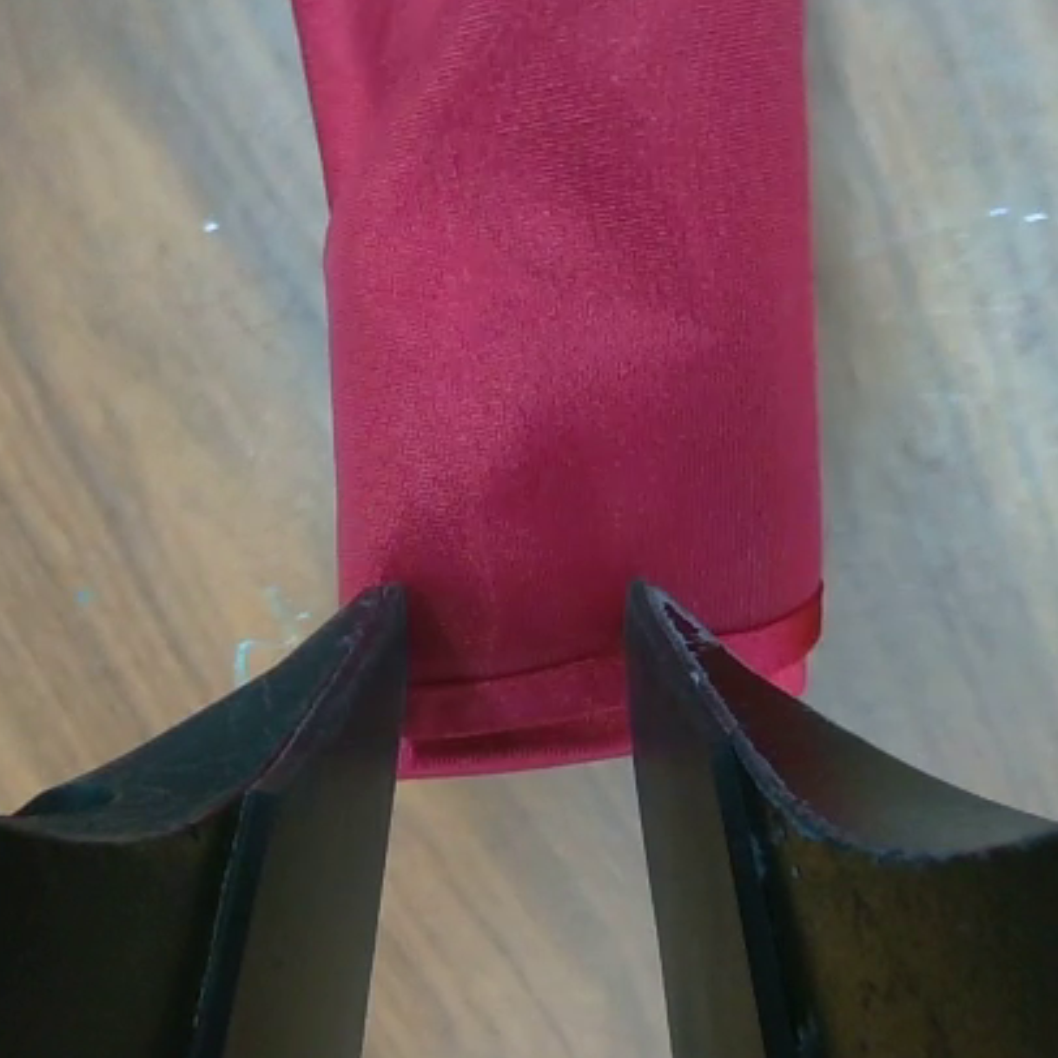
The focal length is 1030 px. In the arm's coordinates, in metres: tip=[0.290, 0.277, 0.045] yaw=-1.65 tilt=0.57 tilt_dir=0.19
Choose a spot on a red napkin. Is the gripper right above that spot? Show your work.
Red napkin: at (548, 29)
Where the gripper would land: (511, 606)
Offset right in the picture ≈ 0.003 m
Offset up in the picture ≈ 0.078 m
Picture right, in the arm's axes = (cos(yaw), sin(yaw)) = (cos(-1.65), sin(-1.65)) = (-0.079, -0.997)
Picture up, in the arm's axes = (-sin(yaw), cos(yaw)) = (0.997, -0.079)
Move = offset right × picture right + offset up × picture up = 0.003 × (-0.079, -0.997) + 0.078 × (0.997, -0.079) = (0.078, -0.009) m
Target = tip + move = (0.290, 0.277) + (0.078, -0.009) = (0.368, 0.268) m
Length of the move = √(0.078² + (-0.009)²) = 0.079 m
Lined up (within 0.02 m)? 0.079 ≥ 0.02, so no
